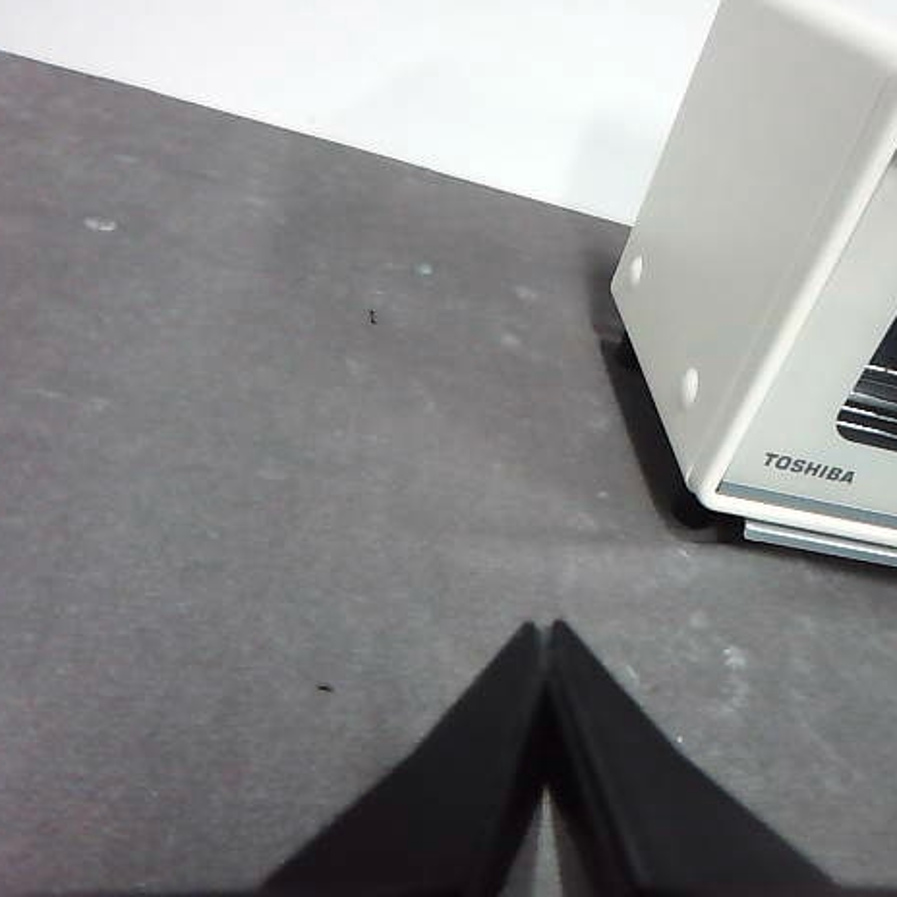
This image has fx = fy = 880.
Only counting the approach direction, the cream toaster oven is forward of the fingertip plane by 203 millimeters.
For alignment with the cream toaster oven, the direction of travel is right.
